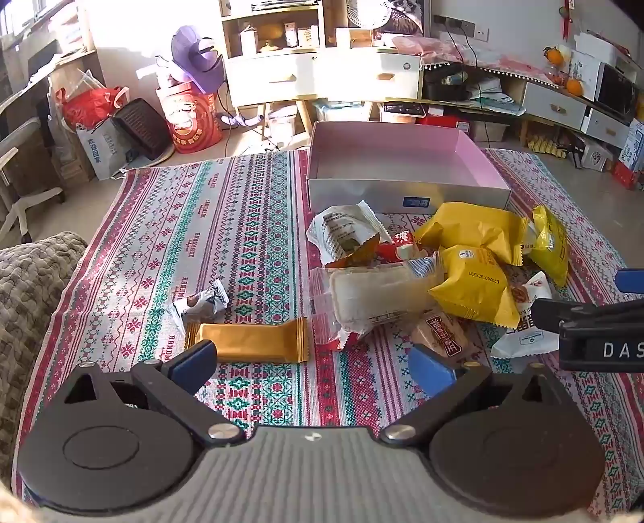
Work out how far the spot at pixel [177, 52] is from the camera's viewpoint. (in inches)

About 33.2 in.

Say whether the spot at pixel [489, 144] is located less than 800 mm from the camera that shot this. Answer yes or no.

No

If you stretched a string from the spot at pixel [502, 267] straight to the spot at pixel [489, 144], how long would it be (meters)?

I get 1.267 m.

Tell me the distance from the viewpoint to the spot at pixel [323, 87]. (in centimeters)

101.8 cm from the camera.

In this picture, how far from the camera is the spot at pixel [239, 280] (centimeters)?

About 28.9 cm.

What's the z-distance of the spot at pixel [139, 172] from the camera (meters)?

That's 0.444 m.

